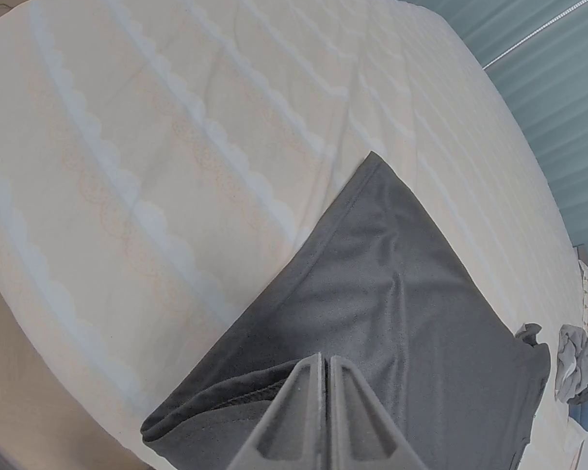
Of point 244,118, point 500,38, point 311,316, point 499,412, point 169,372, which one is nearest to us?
point 169,372

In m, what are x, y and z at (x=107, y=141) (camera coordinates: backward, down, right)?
(-0.149, -0.063, -0.130)

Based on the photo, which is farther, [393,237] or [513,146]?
[513,146]

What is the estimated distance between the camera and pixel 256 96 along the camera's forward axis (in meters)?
0.21

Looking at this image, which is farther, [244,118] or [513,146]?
[513,146]

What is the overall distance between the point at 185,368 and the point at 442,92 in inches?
22.96

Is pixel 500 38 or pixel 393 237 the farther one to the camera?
pixel 500 38

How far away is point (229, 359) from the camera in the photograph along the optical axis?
146 mm

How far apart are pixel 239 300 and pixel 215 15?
294 millimetres

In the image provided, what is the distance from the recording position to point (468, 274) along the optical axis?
28.0 centimetres

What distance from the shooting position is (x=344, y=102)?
260 mm

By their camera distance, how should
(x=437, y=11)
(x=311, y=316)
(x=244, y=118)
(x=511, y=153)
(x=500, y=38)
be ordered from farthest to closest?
1. (x=437, y=11)
2. (x=500, y=38)
3. (x=511, y=153)
4. (x=244, y=118)
5. (x=311, y=316)

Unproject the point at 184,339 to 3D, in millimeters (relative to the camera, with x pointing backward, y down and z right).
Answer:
(-142, 63, -68)

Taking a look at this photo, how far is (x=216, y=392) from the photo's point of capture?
0.13 metres

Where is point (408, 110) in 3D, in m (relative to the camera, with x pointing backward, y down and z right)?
(-0.318, -0.182, 0.162)

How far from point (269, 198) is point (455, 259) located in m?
0.23

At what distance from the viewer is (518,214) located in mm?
448

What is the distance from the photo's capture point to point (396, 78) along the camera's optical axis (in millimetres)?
337

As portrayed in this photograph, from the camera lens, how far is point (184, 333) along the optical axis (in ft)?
0.47

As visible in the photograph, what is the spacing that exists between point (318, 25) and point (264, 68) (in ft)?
0.52

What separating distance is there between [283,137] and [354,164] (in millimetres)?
78

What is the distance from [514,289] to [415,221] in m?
0.31

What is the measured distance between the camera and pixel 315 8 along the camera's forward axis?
307mm
